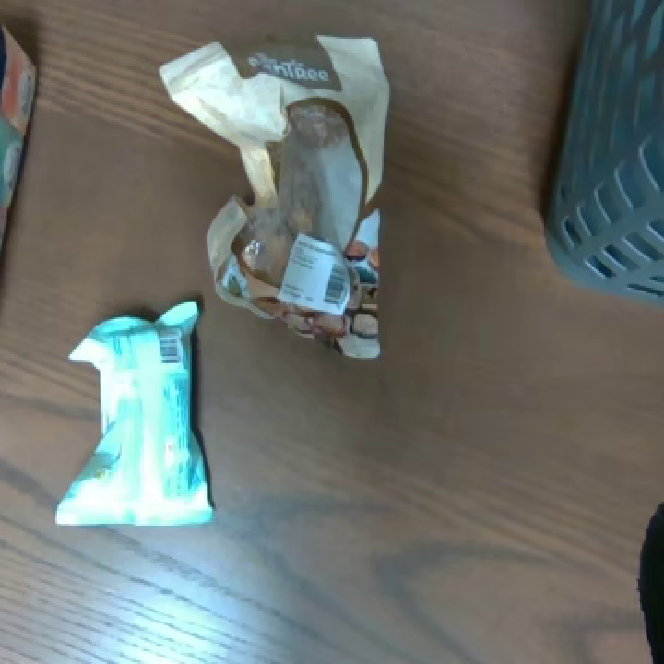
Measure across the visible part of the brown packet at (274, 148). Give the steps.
Physical size ≈ 17.4 cm
Edge pixels: (274, 43), (274, 316)
Apparent size = 316 − 43 = 273 px
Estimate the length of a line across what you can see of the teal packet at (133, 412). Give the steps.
Physical size ≈ 11.6 cm
Edge pixels: (133, 318), (133, 522)
Apparent size = 522 − 318 = 204 px
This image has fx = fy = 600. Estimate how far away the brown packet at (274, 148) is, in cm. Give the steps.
Depth = focal length × physical size ÷ apparent size = 600 × 17.4 ÷ 273 = 38.2 cm
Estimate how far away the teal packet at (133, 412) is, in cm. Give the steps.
Depth = focal length × physical size ÷ apparent size = 600 × 11.6 ÷ 204 = 34.1 cm
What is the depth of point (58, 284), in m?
0.386
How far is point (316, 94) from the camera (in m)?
0.362
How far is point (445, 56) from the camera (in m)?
0.416
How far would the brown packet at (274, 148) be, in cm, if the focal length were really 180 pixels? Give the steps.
Depth = focal length × physical size ÷ apparent size = 180 × 17.4 ÷ 273 = 11.5 cm
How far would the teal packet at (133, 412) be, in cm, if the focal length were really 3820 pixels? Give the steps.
Depth = focal length × physical size ÷ apparent size = 3820 × 11.6 ÷ 204 = 217.2 cm
